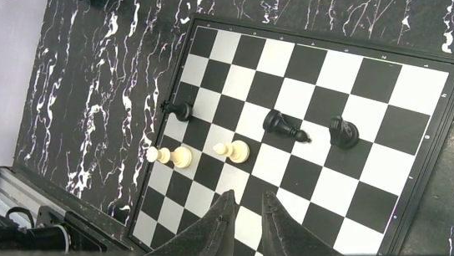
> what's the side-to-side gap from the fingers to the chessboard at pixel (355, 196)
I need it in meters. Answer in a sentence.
The off-center distance of the chessboard at pixel (355, 196) from the gripper centerline is 0.095 meters right.
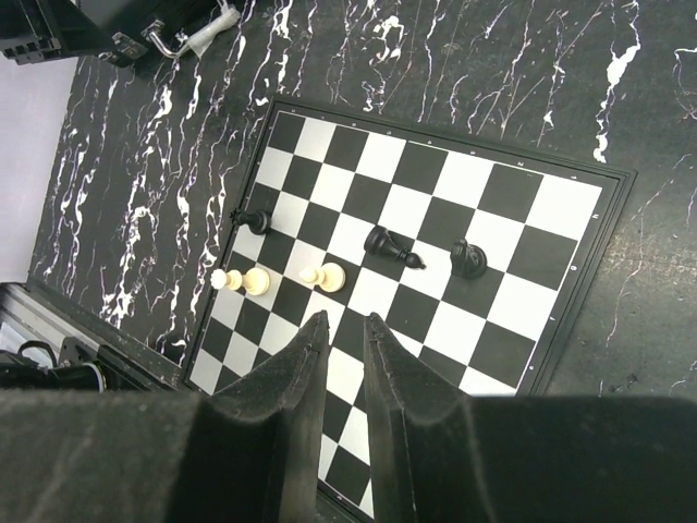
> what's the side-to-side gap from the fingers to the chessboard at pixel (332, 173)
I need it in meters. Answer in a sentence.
The off-center distance of the chessboard at pixel (332, 173) from the gripper centerline is 0.013 meters left.
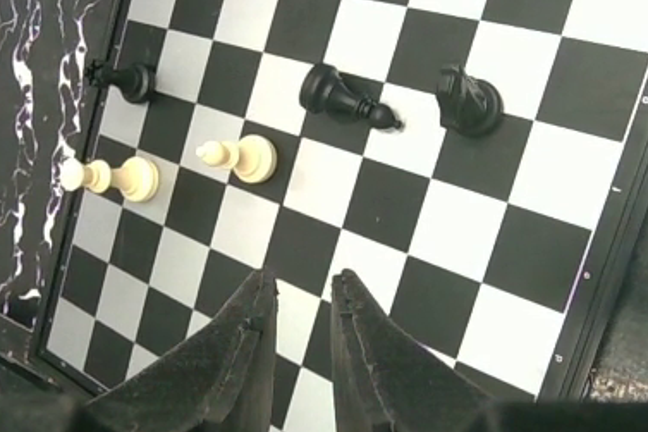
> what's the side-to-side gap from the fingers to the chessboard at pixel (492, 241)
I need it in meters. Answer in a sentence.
The off-center distance of the chessboard at pixel (492, 241) from the gripper centerline is 0.079 meters right.
